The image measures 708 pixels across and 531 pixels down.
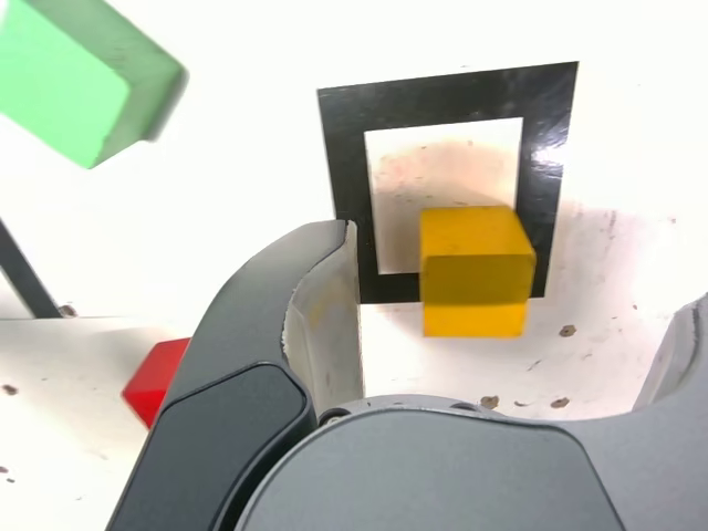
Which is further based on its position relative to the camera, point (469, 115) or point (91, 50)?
point (469, 115)

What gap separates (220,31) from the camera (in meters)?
0.16

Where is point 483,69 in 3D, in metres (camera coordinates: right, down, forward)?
(0.049, -0.073, 0.159)

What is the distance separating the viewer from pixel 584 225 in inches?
7.42

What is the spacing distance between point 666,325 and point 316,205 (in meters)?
0.18

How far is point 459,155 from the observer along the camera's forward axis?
17.7cm

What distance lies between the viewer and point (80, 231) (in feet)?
0.71

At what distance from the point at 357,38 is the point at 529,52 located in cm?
6.2

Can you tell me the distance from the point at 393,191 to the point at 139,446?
0.27 metres

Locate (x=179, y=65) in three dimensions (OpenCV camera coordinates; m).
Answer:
(-0.067, -0.078, 0.167)

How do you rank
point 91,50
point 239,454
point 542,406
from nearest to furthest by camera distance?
point 239,454 → point 91,50 → point 542,406

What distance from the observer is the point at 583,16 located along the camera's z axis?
0.483 ft

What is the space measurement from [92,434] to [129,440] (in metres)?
0.03

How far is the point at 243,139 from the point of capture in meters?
0.18

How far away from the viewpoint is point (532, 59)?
15.6 cm

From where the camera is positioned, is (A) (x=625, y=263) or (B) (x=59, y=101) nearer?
(B) (x=59, y=101)

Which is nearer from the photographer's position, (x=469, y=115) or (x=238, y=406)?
(x=238, y=406)

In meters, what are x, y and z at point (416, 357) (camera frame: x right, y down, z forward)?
(0.037, 0.051, 0.241)

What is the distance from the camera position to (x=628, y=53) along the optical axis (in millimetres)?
152

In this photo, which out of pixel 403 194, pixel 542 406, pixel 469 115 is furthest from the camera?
pixel 542 406

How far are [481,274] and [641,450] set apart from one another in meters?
0.10

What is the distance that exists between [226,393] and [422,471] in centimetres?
3.4

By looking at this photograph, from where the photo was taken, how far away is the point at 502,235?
16.2 cm
